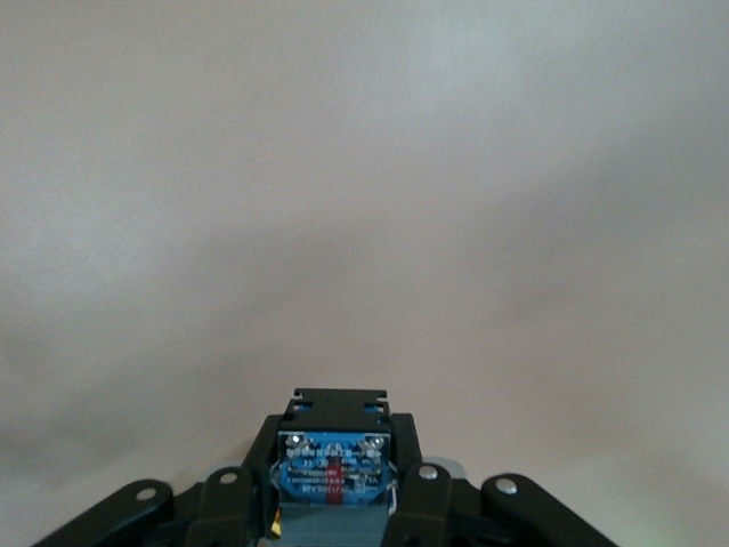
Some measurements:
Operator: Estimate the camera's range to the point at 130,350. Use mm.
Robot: 353 mm.
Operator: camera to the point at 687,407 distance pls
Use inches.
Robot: 15.4 in.
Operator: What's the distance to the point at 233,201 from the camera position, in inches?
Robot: 13.0 in.
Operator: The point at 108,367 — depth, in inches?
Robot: 14.0 in.
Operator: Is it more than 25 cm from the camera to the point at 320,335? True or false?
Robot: True.
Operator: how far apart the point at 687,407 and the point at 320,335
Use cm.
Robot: 33.6 cm.
